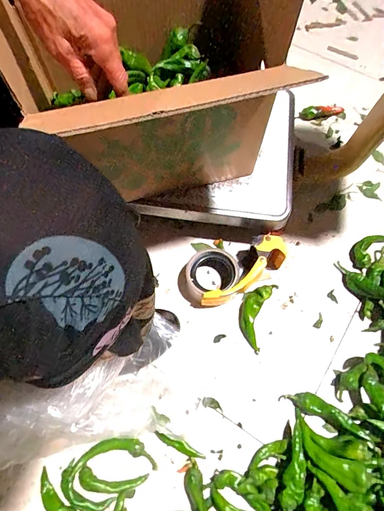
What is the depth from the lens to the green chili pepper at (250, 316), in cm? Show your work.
Edges: (275, 285), (255, 354)
Real size parallel to the image plane ≈ 11.7 cm
Size in the image = √((275 − 255)² + (354 − 285)²) = 72 px
Focal length ≈ 340 px
Distance from the camera = focal length × real size / size in the image = 340 × 11.7 / 72 = 55.2 cm
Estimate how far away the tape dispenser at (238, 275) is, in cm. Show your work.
Edges: (182, 295), (279, 236)
Real size parallel to the image plane ≈ 18.9 cm
Size in the image = √((279 − 182)² + (295 − 236)²) = 114 px
Distance from the camera = focal length × real size / size in the image = 340 × 18.9 / 114 = 56.4 cm
